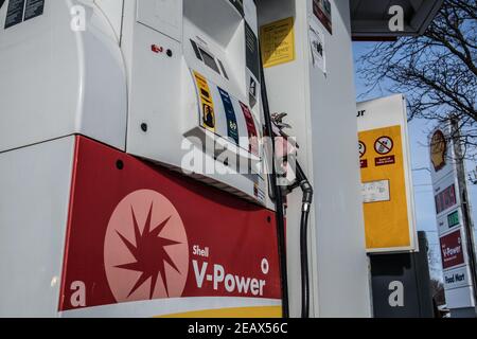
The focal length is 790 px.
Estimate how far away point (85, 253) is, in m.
2.53
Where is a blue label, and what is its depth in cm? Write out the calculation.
Position in the image: (230, 116)
Endpoints: (221, 88), (237, 144)
Apparent size = √((237 - 221)² + (144 - 88)²) = 58 px
Actual size ≈ 23.9 cm
Depth = focal length · actual size / apparent size = 790 · 23.9 / 58 = 325.5 cm
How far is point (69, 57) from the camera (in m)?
2.66
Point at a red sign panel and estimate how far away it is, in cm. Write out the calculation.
Position in the image: (159, 236)
Endpoints: (70, 215), (278, 264)
Apparent size = √((278 - 70)² + (264 - 215)²) = 214 px
Actual size ≈ 75.5 cm
Depth = focal length · actual size / apparent size = 790 · 75.5 / 214 = 278.7 cm
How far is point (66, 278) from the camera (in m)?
2.46
